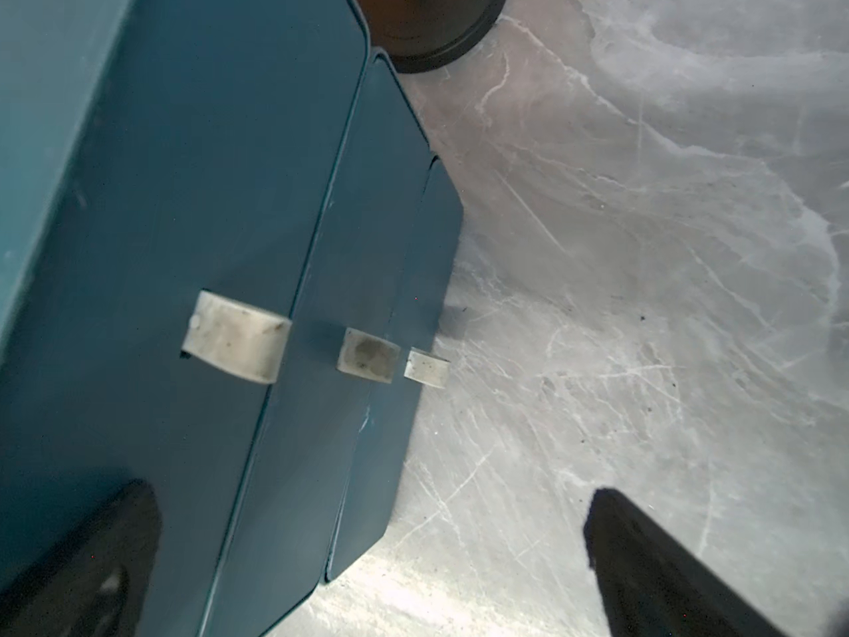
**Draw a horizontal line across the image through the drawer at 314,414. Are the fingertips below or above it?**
Below.

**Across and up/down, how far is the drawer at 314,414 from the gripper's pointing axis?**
Left by 20 millimetres, then down by 28 millimetres.

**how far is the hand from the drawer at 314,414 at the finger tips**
Approx. 65 millimetres.

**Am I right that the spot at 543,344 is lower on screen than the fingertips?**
No.

